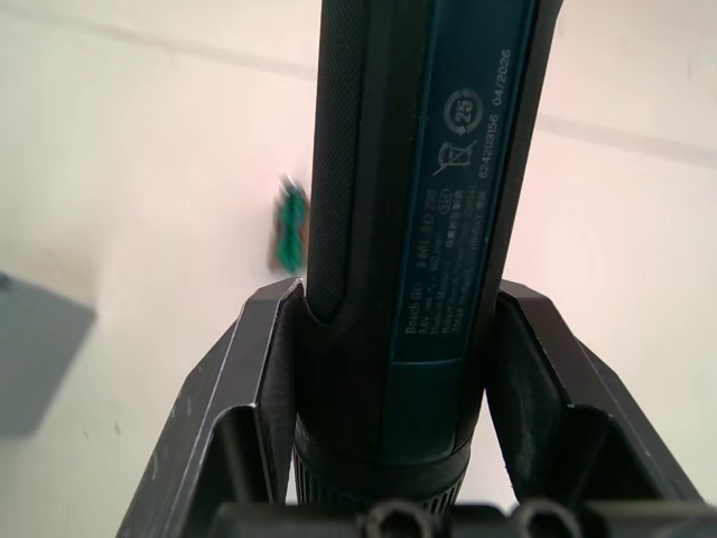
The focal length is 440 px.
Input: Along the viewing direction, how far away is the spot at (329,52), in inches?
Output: Estimated at 2.5 in.
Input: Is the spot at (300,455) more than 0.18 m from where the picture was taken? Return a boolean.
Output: False
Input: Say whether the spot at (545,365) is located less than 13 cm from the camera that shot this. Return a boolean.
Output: True
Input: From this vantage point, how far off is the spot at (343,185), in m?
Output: Somewhere near 0.066 m.
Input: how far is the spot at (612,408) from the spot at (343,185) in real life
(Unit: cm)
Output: roughly 4.9 cm
